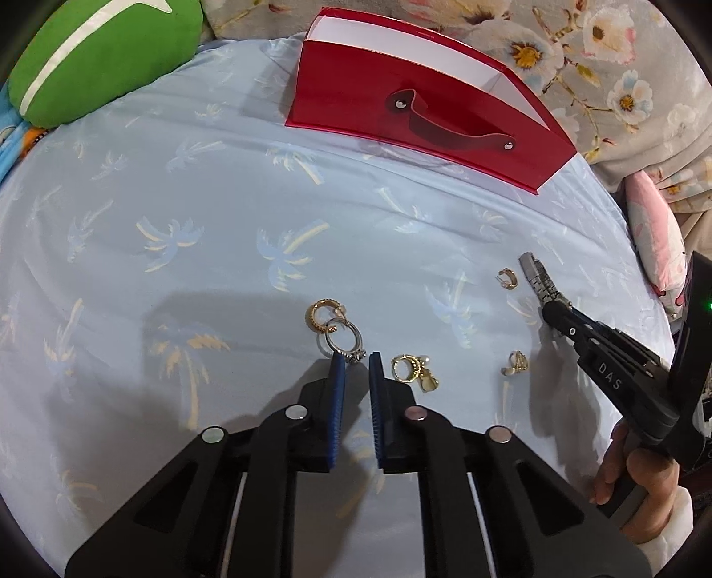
How far back is the point at (511, 223) relative to the point at (161, 294), as seen by the camera?
A: 25.7 cm B: 17.4 cm C: 8.0 cm D: 11.8 cm
-> D: 11.8 cm
How far away from the viewer does the point at (420, 153) sit?
A: 17.8 cm B: 25.4 cm
-> B: 25.4 cm
Estimate how far the point at (161, 294) lies from the point at (285, 446) in the physical scene.
A: 4.0 cm B: 6.6 cm C: 11.1 cm D: 2.4 cm
-> C: 11.1 cm
In this picture, how far from the camera is the point at (285, 446)?
A: 3.3 cm B: 6.2 cm
-> B: 6.2 cm
Hey, which is nearer the camera, the point at (456, 315) or the point at (299, 376)?
A: the point at (456, 315) B: the point at (299, 376)
-> B: the point at (299, 376)
